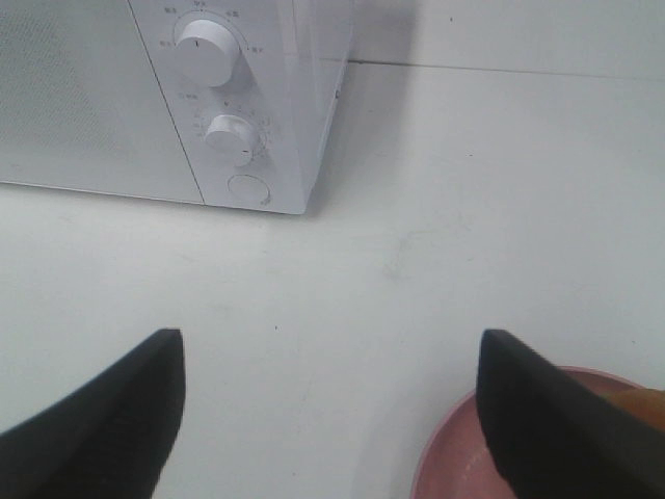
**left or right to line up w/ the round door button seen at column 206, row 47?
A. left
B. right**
A

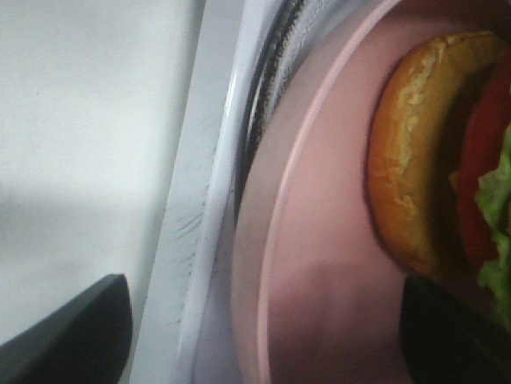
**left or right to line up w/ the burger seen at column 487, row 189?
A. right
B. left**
A

